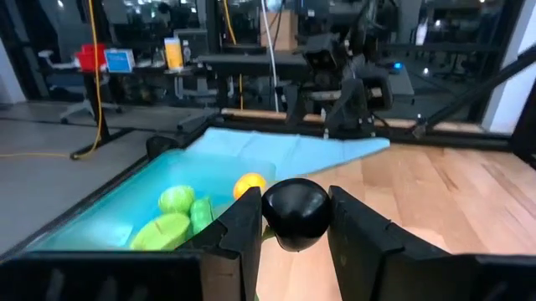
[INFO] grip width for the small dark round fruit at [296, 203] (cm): 2
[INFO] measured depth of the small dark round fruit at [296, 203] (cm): 9
